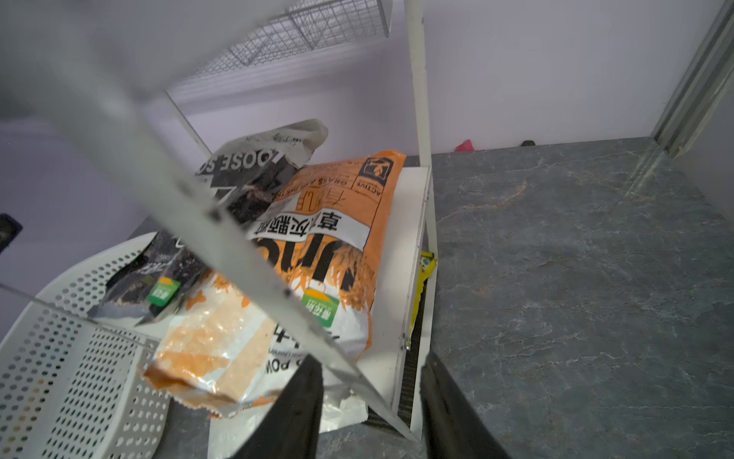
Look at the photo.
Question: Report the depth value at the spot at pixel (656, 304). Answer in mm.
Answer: 295 mm

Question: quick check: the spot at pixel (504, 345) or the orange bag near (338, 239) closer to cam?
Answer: the orange bag near (338, 239)

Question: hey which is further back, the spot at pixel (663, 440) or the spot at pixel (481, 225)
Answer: the spot at pixel (481, 225)

